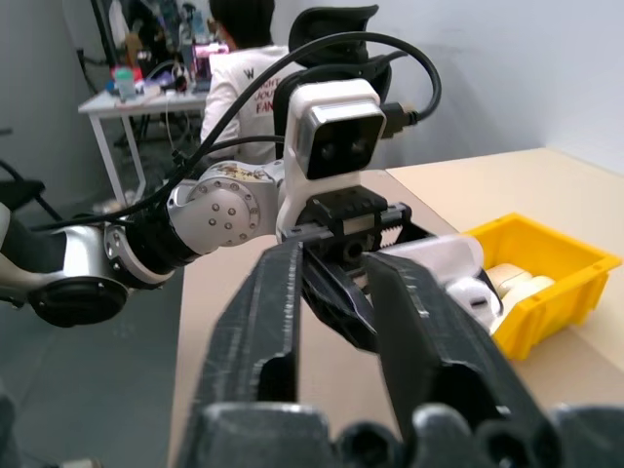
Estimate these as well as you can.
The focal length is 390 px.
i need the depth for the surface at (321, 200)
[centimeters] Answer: 20.9 cm.
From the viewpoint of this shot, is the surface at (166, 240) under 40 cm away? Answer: Yep.
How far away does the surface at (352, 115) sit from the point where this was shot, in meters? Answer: 0.187 m.
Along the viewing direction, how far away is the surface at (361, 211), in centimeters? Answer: 19.7 cm.
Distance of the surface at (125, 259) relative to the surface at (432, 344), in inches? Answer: 11.2 in.
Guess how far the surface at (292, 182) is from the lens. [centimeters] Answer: 21.3 cm.
